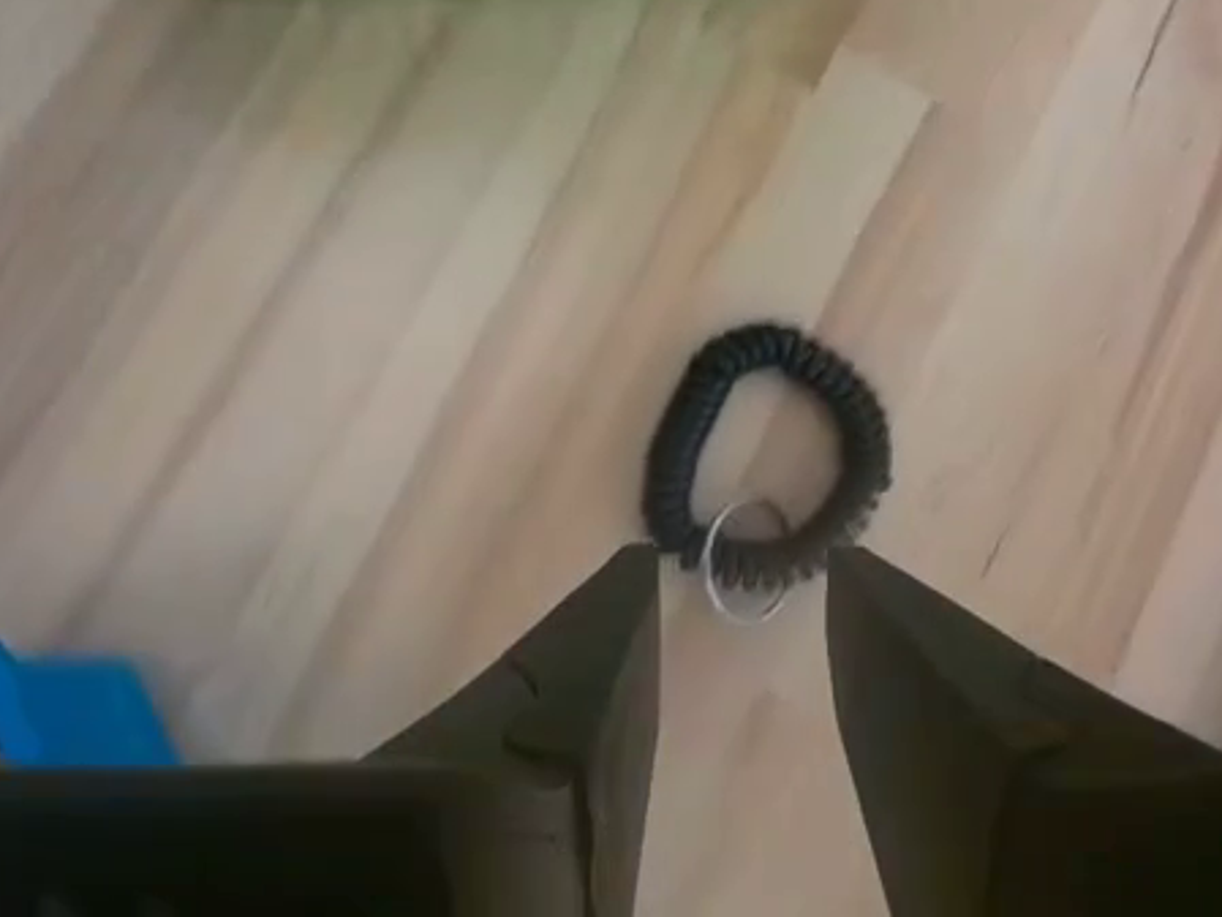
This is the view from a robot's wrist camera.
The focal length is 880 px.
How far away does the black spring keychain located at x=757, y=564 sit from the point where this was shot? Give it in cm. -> Approximately 17.1 cm
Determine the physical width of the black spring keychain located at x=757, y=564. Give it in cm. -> Approximately 4.5 cm
